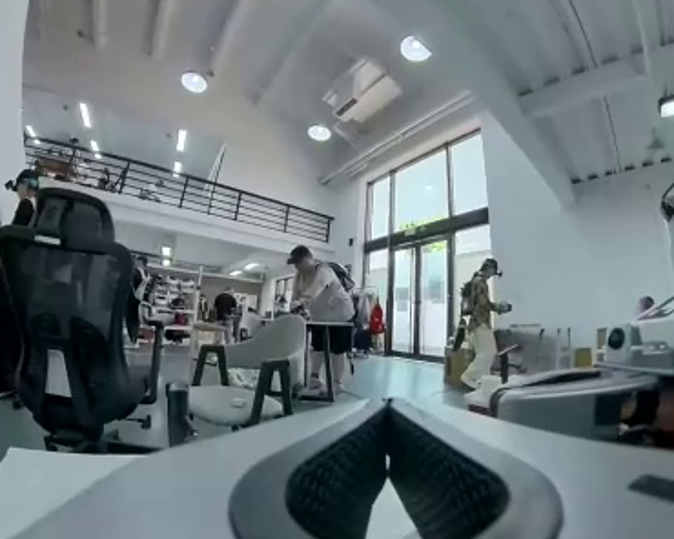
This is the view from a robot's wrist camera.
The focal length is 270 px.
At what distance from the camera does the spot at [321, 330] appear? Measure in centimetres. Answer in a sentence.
The depth of the spot at [321, 330] is 260.0 cm.

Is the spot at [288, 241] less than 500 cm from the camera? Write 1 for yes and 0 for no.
0

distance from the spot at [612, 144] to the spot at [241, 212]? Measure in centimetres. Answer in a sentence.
The Euclidean distance from the spot at [612, 144] to the spot at [241, 212] measures 640.3 cm.

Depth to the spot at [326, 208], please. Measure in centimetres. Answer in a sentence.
The z-distance from the camera to the spot at [326, 208] is 710.2 cm.

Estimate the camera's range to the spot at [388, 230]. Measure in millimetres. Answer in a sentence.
Looking through the camera, the spot at [388, 230] is about 6176 mm away.

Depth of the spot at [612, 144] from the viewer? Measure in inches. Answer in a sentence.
The spot at [612, 144] sits 70.3 in from the camera.

